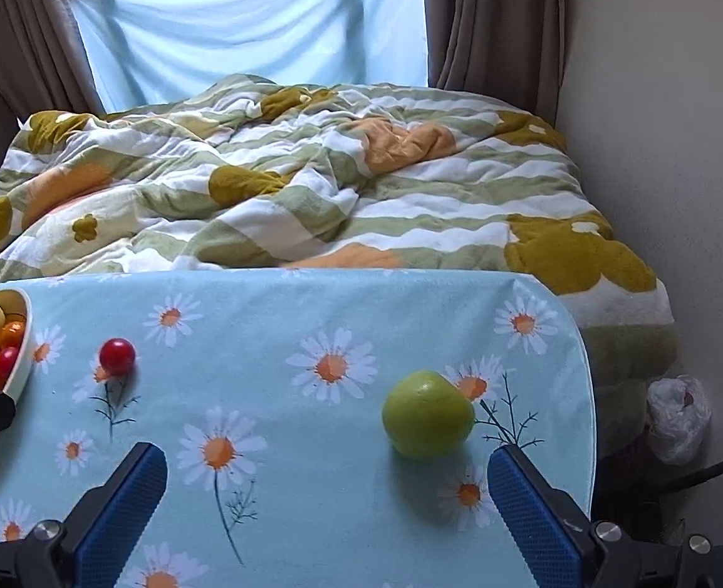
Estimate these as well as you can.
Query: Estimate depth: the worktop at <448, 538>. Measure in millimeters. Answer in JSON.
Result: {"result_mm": 187}
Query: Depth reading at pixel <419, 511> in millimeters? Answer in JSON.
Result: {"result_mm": 199}
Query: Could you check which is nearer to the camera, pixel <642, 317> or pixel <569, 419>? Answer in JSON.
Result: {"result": "pixel <569, 419>"}
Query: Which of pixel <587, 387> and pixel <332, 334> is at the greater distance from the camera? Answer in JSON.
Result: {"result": "pixel <332, 334>"}
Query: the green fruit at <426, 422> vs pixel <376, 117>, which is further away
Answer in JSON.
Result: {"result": "pixel <376, 117>"}
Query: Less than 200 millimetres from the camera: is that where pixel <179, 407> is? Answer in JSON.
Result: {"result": false}
